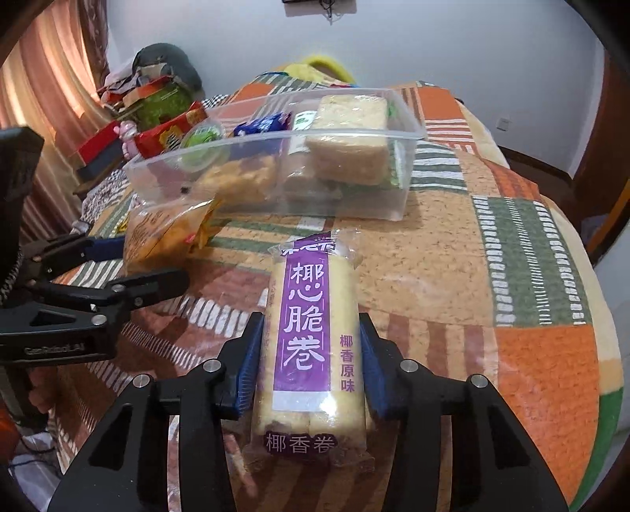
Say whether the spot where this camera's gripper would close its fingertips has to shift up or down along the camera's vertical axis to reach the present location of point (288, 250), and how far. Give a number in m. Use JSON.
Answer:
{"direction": "up", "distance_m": 0.042}

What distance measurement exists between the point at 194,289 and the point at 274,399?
0.327 ft

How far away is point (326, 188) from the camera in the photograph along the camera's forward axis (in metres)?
0.163

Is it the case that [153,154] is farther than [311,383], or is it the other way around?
[153,154]

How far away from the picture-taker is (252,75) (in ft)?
4.053

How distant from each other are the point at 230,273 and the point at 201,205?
49 millimetres

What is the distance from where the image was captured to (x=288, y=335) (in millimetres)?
96

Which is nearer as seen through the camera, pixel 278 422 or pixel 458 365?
pixel 278 422

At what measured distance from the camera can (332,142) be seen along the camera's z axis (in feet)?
0.433

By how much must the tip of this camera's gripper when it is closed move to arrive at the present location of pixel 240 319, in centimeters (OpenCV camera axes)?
(-4.0, -0.3, 0.4)

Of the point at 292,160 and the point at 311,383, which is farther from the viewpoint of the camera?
the point at 292,160

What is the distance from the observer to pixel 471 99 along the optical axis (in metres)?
1.022

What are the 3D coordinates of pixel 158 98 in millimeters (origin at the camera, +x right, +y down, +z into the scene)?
(-965, -1054, 1082)

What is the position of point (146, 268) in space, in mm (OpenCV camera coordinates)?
(-93, 4, 118)

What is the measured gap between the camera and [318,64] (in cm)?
110.8

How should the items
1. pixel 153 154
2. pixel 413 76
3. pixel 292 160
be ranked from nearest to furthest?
pixel 292 160
pixel 153 154
pixel 413 76

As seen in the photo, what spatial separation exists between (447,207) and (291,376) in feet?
0.560

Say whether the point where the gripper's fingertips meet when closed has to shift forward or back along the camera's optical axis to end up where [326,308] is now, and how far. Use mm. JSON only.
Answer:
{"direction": "back", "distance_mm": 28}

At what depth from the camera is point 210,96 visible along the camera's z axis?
1380 mm

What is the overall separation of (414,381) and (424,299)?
74 millimetres

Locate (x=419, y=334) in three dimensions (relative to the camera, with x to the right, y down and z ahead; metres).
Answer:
(0.060, 0.039, 0.116)

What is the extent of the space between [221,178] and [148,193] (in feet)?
0.293

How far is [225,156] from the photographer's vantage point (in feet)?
0.497

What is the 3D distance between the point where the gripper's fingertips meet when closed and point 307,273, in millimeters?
34

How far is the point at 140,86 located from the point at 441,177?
184.3cm

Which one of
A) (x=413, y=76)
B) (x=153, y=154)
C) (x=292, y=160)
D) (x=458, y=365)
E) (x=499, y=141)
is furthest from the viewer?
(x=499, y=141)

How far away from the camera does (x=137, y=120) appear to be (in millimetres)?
1105
